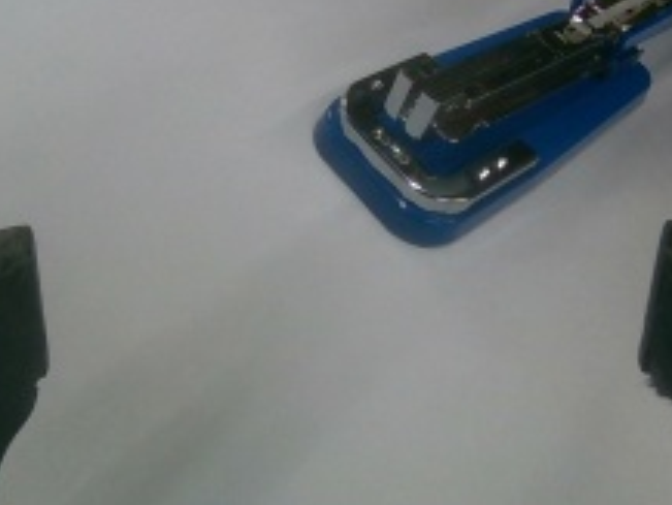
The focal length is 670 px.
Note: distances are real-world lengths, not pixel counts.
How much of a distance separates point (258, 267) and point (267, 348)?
0.024m

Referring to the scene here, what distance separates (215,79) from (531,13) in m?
0.144

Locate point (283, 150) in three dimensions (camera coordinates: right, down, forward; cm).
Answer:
(-1.7, -3.2, 21.0)

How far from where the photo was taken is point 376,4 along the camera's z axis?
262mm

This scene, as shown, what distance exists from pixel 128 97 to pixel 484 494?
0.497 feet

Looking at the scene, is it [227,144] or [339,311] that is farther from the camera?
[227,144]

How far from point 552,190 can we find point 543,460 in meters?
0.092

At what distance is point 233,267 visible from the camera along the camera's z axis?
183mm

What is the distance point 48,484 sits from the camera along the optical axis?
143mm

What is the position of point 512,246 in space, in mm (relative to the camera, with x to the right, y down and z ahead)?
(54, -2, 212)

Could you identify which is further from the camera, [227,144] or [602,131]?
[602,131]

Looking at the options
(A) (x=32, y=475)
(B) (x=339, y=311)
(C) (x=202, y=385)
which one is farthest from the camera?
(B) (x=339, y=311)

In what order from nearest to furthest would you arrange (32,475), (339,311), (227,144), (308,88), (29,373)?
(29,373) < (32,475) < (339,311) < (227,144) < (308,88)

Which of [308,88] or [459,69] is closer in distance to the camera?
[459,69]

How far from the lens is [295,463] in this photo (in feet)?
0.525

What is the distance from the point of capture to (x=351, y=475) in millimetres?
162

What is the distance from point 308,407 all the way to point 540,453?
0.198 feet

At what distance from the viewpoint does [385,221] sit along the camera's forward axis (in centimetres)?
20.1

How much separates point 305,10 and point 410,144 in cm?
8.6

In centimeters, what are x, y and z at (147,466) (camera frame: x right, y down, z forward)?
(-4.3, 4.8, 15.0)

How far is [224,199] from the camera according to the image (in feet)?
0.637

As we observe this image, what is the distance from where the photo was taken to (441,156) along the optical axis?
19.8 centimetres

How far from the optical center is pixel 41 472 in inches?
5.66
